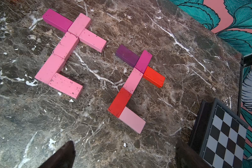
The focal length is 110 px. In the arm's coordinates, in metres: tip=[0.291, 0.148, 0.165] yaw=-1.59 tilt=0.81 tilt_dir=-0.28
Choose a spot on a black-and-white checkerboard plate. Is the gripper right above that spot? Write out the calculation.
Black-and-white checkerboard plate: at (223, 140)
Going straight down, the gripper lands at: (107, 131)
Gap right in the image: about 0.294 m
Gap up in the image: about -0.022 m
Image right, in the arm's axes = (cos(yaw), sin(yaw)) = (cos(-1.59), sin(-1.59)) = (-0.019, -1.000)
Image up, in the arm's axes = (-sin(yaw), cos(yaw)) = (1.000, -0.019)
Move = gap right * image right + gap up * image up = 0.294 * (-0.019, -1.000) + (-0.022) * (1.000, -0.019) = (-0.028, -0.294) m
New position = tip + move = (0.291, 0.148) + (-0.028, -0.294) = (0.263, -0.146) m
Distance to move = sqrt((-0.028)^2 + (-0.294)^2) = 0.295 m
Lined up (within 0.02 m)? 0.295 >= 0.02, so no
